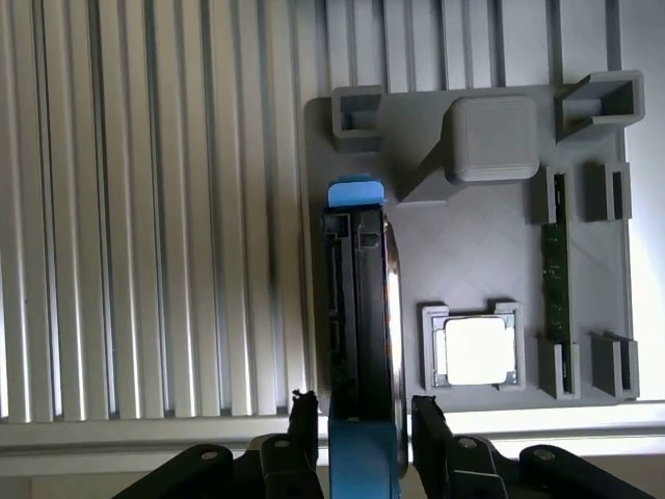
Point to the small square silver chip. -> [475, 351]
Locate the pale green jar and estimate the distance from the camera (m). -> I don't see any pale green jar in this image.
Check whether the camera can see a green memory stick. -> yes
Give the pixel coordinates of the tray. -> [469, 234]
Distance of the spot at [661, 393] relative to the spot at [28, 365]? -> Straight line: 0.439 meters.
